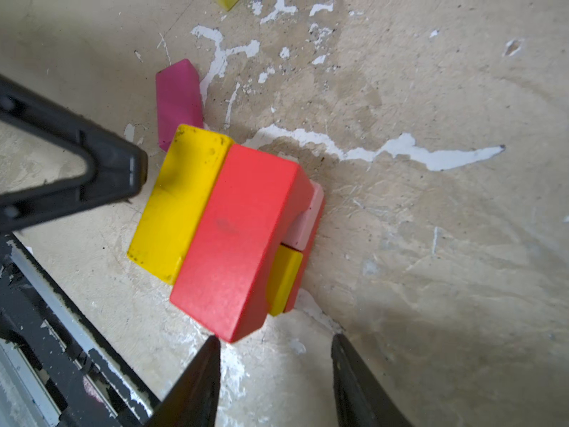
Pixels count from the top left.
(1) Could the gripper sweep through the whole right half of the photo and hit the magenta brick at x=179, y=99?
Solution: no
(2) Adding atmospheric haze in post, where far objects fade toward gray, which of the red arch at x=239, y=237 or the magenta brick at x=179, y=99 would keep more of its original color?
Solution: the red arch
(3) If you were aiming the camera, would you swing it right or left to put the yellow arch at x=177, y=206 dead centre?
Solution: left
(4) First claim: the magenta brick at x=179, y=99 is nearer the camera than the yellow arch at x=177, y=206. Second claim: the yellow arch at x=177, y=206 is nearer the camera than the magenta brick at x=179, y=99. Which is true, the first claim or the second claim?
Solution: the second claim
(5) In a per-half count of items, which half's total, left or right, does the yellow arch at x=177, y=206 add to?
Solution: left
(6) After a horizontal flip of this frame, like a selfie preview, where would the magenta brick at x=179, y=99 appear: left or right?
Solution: right
